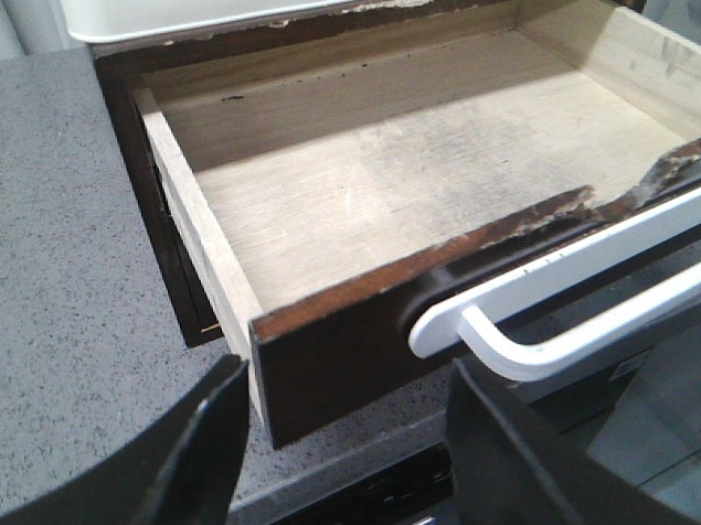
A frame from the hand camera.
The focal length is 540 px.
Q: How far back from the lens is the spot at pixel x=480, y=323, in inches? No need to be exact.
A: 8 inches
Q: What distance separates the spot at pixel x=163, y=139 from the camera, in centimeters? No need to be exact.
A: 25 centimeters
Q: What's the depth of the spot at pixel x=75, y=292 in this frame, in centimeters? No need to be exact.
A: 41 centimeters
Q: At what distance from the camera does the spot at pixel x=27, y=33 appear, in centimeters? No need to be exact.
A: 66 centimeters
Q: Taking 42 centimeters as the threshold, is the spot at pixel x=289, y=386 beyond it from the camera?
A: no
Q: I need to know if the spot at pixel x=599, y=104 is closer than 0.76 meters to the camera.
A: yes
